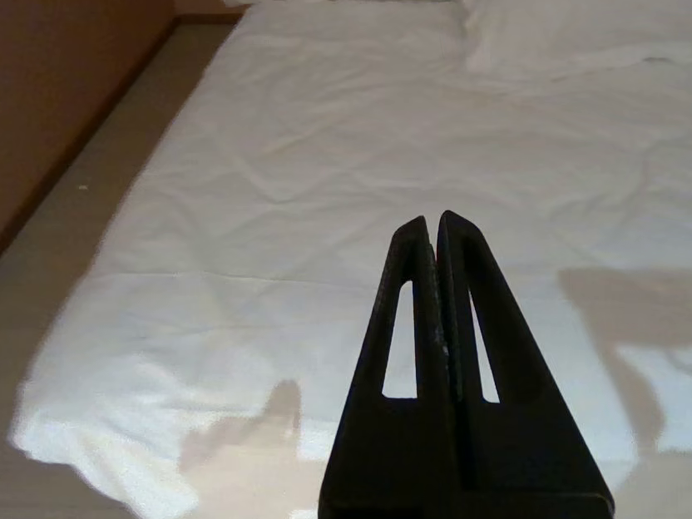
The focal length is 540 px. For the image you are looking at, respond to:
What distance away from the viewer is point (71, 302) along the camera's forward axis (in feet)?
2.007

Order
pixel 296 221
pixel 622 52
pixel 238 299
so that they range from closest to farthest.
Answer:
pixel 238 299, pixel 296 221, pixel 622 52

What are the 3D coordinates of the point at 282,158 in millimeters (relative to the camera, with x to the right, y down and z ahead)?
(-83, -135, 733)

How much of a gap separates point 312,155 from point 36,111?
1.243 metres

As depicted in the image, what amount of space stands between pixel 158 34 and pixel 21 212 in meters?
1.064

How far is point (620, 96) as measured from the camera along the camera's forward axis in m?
0.802

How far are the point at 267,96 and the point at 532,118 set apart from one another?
407 millimetres

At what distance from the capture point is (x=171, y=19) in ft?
7.783

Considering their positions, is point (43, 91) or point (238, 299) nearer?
point (238, 299)

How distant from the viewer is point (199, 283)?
58.5cm

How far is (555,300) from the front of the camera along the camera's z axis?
0.531 metres

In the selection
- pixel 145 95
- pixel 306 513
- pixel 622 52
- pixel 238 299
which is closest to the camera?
pixel 306 513

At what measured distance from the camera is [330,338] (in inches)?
20.78

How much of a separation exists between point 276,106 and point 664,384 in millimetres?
636

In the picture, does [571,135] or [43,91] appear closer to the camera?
[571,135]

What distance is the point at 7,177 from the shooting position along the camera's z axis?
1.512 meters

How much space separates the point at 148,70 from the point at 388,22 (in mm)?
1416

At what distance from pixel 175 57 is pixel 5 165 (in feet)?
3.000

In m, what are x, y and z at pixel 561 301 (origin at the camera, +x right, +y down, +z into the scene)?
(0.217, 0.042, 0.531)

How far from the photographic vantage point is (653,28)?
0.844m

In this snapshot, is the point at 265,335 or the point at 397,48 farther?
the point at 397,48

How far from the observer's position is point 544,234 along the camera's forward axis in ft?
1.965

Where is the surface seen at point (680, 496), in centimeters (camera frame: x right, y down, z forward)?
(27.8, 19.7, 42.8)
